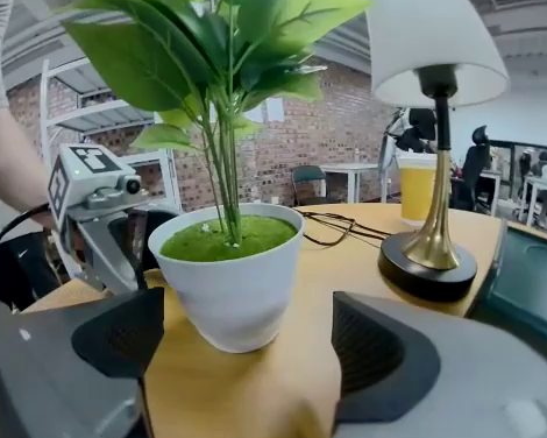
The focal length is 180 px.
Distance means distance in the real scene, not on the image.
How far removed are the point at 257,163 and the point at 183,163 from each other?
2.796 feet

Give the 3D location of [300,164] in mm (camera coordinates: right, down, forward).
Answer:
(370, -710, 2280)

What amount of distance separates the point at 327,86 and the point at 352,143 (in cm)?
93.5

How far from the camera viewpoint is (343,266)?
24.5cm

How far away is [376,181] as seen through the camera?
2.980m

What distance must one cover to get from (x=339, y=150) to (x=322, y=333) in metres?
2.774

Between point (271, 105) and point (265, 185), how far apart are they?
3.243 feet

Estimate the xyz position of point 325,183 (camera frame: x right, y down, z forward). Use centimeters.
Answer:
(72.8, -48.8, 242.6)

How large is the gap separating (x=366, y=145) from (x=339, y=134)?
65.4 centimetres

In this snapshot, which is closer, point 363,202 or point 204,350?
point 204,350

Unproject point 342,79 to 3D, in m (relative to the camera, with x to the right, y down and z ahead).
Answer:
(1.129, -2.096, 2.226)

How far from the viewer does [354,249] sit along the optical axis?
283mm

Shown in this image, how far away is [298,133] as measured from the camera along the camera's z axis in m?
2.146

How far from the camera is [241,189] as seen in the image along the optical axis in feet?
6.648

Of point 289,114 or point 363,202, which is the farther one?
point 363,202

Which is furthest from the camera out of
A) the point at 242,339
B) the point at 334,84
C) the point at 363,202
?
the point at 363,202

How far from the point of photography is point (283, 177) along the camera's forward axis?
2219 mm

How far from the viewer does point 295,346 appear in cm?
13.5

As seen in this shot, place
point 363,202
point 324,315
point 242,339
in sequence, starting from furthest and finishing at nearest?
point 363,202
point 324,315
point 242,339

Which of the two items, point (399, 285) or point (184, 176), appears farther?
point (184, 176)

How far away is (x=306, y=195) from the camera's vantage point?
241.9 cm

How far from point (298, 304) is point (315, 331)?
0.126 feet

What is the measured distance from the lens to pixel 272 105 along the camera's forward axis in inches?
74.95
